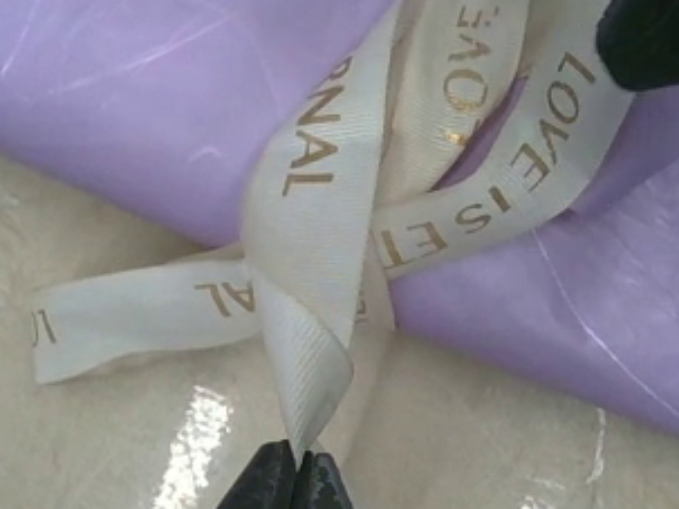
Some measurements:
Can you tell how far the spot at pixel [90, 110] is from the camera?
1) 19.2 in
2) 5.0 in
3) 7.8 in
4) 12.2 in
3
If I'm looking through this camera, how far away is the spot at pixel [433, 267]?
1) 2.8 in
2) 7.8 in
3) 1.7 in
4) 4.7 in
2
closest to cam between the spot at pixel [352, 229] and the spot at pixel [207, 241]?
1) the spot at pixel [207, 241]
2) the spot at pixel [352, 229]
2
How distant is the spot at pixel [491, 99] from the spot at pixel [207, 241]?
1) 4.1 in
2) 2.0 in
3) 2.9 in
3
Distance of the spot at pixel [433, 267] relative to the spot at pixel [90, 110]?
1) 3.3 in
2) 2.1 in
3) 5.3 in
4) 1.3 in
1
